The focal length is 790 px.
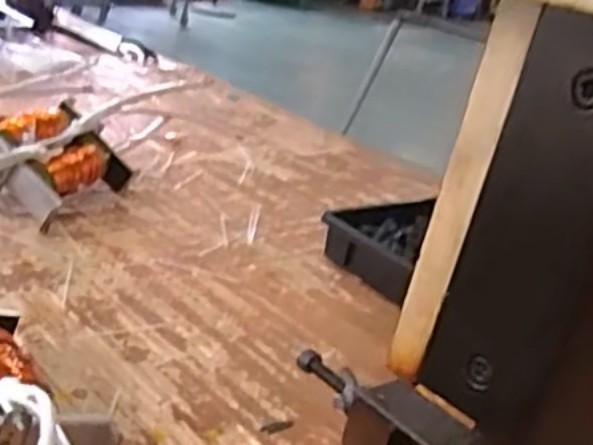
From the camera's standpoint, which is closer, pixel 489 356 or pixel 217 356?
pixel 489 356

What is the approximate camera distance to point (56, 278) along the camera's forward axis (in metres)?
0.893

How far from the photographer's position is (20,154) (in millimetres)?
971

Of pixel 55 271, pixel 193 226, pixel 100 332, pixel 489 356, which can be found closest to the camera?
pixel 489 356

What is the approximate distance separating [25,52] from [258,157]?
23.88 inches

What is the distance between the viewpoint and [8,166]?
0.982 meters

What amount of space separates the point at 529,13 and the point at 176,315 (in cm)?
67.7

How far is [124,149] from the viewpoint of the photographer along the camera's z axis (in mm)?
1289

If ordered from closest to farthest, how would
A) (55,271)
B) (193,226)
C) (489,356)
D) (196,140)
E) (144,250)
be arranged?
1. (489,356)
2. (55,271)
3. (144,250)
4. (193,226)
5. (196,140)

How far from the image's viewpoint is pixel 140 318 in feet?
2.833

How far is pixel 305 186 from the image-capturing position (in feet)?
4.436

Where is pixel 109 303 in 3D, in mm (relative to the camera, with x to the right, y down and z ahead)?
(-215, 92, 884)

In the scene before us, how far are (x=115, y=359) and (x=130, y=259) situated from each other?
8.85 inches

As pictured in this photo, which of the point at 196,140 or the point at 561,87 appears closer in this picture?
the point at 561,87

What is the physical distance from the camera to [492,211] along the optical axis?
0.929 feet

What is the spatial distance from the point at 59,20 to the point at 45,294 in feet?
4.688

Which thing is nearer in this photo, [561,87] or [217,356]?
[561,87]

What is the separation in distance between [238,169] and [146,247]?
14.62 inches

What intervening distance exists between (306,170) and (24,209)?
54.7 cm

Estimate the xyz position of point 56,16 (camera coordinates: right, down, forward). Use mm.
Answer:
(-641, -549, 2101)

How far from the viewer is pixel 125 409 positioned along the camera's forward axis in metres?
0.708

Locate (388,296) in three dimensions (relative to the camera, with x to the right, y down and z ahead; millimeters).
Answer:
(116, 98, 1050)

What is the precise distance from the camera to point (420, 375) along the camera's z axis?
0.312 metres
